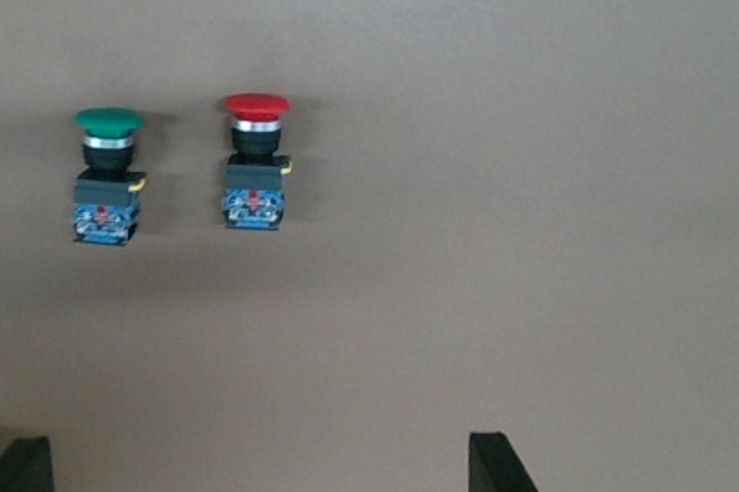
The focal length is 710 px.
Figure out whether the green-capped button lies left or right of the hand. left
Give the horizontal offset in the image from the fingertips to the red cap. 2.0 centimetres to the left
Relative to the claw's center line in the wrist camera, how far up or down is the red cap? 7.9 centimetres up
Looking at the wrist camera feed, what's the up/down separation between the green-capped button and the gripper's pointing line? 7.0 centimetres up
